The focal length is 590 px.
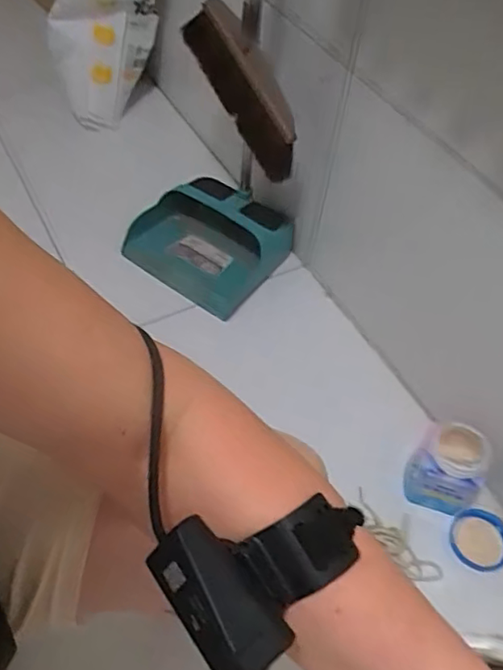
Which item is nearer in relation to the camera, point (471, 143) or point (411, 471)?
point (471, 143)

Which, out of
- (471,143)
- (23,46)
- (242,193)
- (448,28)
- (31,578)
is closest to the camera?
(31,578)

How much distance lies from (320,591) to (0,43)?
155.6cm

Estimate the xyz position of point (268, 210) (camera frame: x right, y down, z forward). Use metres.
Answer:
(0.025, -0.213, 1.030)

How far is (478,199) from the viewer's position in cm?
69.0

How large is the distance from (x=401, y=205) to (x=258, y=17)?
11.77 inches

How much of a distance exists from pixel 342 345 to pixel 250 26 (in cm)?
49.5

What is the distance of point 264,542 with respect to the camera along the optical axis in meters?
0.274

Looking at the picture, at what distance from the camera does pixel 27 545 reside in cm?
38.0

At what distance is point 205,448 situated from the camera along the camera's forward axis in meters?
0.290

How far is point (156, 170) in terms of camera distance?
138.3 cm

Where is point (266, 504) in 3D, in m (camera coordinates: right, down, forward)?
(0.006, 0.080, 0.278)

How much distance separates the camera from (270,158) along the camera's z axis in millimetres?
856

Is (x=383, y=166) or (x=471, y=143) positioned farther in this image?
(x=383, y=166)

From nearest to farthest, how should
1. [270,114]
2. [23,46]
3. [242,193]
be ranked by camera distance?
[270,114] → [242,193] → [23,46]

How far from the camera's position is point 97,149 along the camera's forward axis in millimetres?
1457

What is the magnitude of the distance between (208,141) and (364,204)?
1.520ft

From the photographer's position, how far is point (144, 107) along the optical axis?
1.303m

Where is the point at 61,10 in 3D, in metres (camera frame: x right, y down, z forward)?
(-0.347, -0.588, 1.074)

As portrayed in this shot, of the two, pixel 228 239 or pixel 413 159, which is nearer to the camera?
pixel 413 159

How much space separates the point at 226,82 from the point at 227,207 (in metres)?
0.209

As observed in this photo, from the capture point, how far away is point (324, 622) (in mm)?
267

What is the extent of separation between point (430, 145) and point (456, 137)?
0.156 feet
